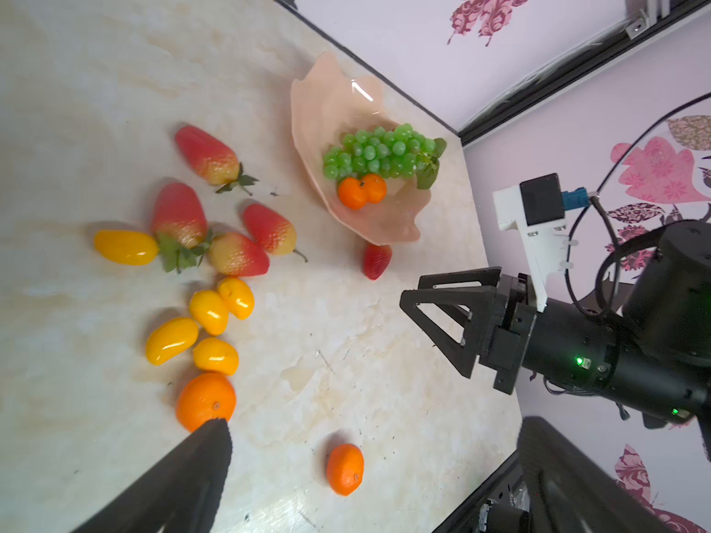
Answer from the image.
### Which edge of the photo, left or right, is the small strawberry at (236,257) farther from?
right

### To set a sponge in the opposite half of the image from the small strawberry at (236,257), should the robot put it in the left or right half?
right

